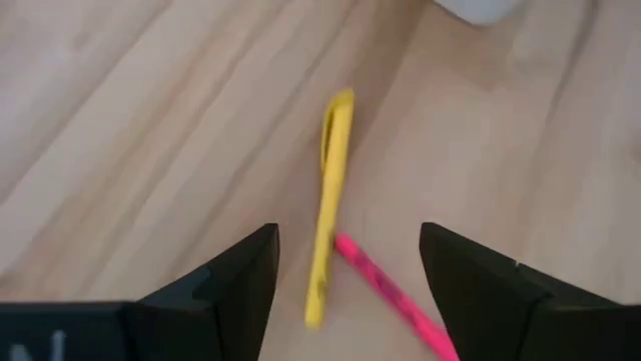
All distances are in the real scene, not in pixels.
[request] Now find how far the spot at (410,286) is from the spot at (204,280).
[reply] 5.8 inches
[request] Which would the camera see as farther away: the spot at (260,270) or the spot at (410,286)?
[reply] the spot at (410,286)
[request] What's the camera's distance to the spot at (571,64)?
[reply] 9.8 inches
